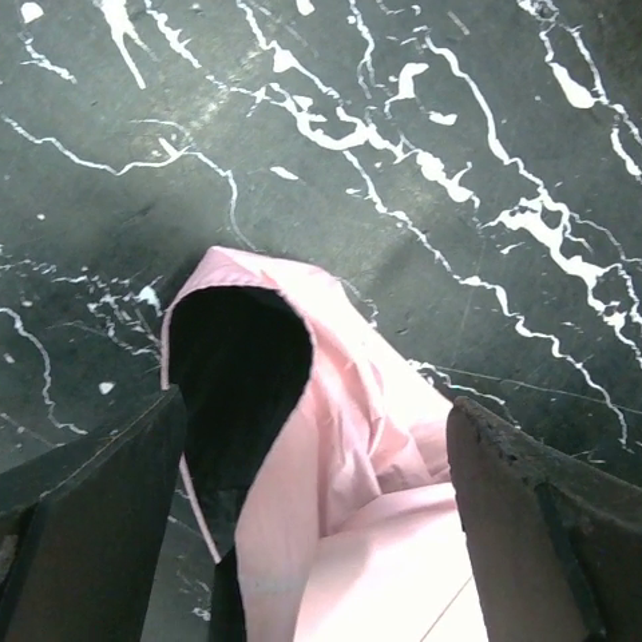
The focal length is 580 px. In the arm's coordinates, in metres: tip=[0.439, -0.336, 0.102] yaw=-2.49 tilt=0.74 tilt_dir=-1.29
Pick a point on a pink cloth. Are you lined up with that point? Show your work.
Pink cloth: at (367, 397)
Where the gripper would land if lowered vertically: (251, 337)
Error right in the image ≈ 0.028 m
Error up in the image ≈ -0.013 m
Image right, in the arm's axes = (cos(yaw), sin(yaw)) = (cos(-2.49), sin(-2.49)) = (-0.795, -0.606)
Image up, in the arm's axes = (-sin(yaw), cos(yaw)) = (0.606, -0.795)
Move = error right × image right + error up × image up = 0.028 × (-0.795, -0.606) + (-0.013) × (0.606, -0.795) = (-0.030, -0.007) m
Goal = tip + move = (0.439, -0.336) + (-0.030, -0.007) = (0.409, -0.343) m
Distance to move = √((-0.030)² + (-0.007)²) = 0.031 m
Lined up (within 0.02 m)? 0.031 ≥ 0.02, so no
